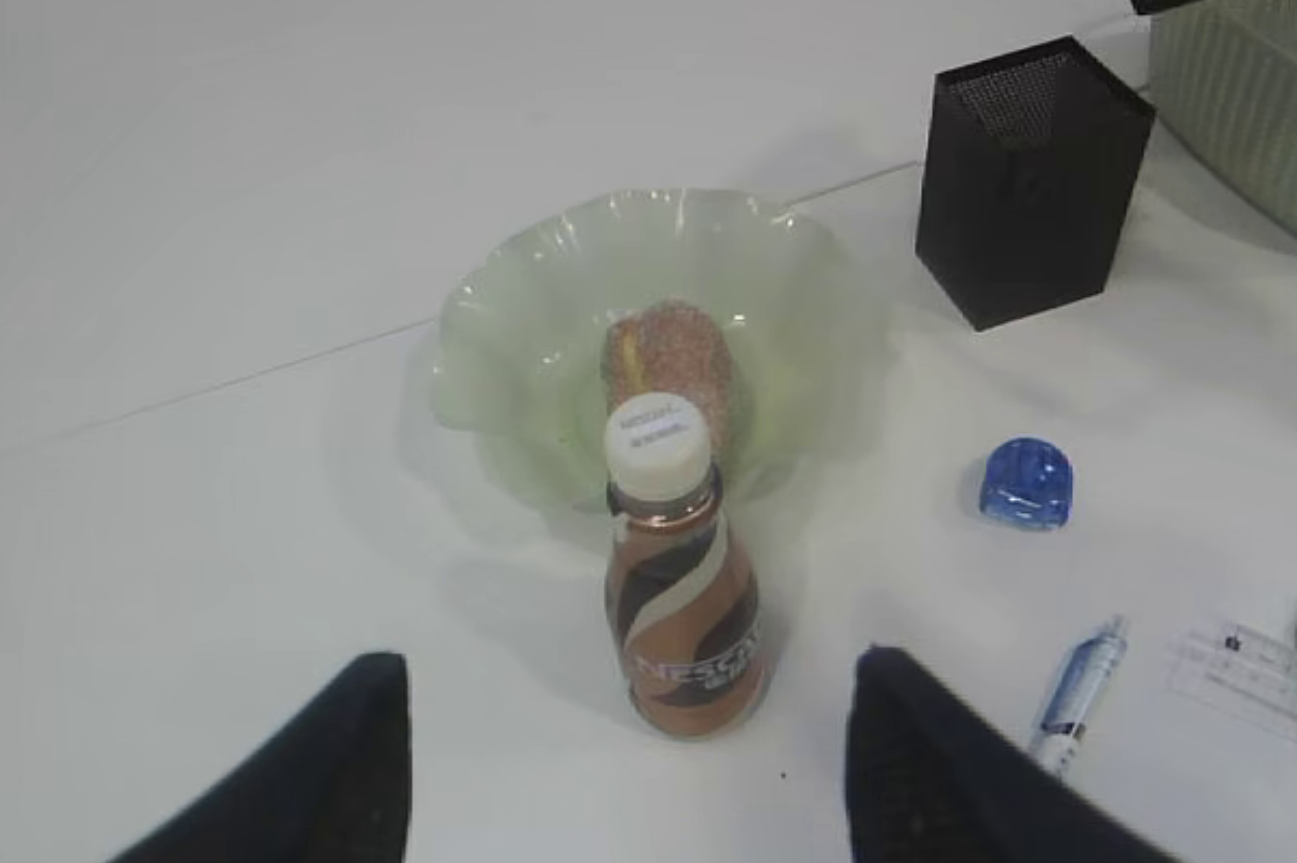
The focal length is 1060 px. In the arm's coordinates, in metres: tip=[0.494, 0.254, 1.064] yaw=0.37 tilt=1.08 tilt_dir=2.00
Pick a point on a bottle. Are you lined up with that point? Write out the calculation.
Bottle: at (680, 577)
Where the gripper would land, going straight down: below the picture
Error right in the picture ≈ 0.001 m
Error up in the picture ≈ 0.138 m
Picture right, in the arm's axes = (cos(yaw), sin(yaw)) = (cos(0.37), sin(0.37)) = (0.932, 0.362)
Picture up, in the arm's axes = (-sin(yaw), cos(yaw)) = (-0.362, 0.932)
Move = error right · picture right + error up · picture up = 0.001 · (0.932, 0.362) + 0.138 · (-0.362, 0.932) = (-0.049, 0.129) m
Target = tip + move = (0.494, 0.254) + (-0.049, 0.129) = (0.445, 0.383) m
Length of the move = √((-0.049)² + 0.129²) = 0.138 m
Lined up (within 0.02 m)? 0.138 ≥ 0.02, so no
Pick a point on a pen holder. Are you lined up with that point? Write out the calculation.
Pen holder: at (1006, 231)
Where the gripper would land, going straight down: below the picture
Error right in the picture ≈ 0.156 m
Error up in the picture ≈ 0.344 m
Picture right, in the arm's axes = (cos(yaw), sin(yaw)) = (cos(0.37), sin(0.37)) = (0.932, 0.362)
Picture up, in the arm's axes = (-sin(yaw), cos(yaw)) = (-0.362, 0.932)
Move = error right · picture right + error up · picture up = 0.156 · (0.932, 0.362) + 0.344 · (-0.362, 0.932) = (0.021, 0.377) m
Target = tip + move = (0.494, 0.254) + (0.021, 0.377) = (0.515, 0.631) m
Length of the move = √(0.021² + 0.377²) = 0.378 m
Lined up (within 0.02 m)? 0.378 ≥ 0.02, so no
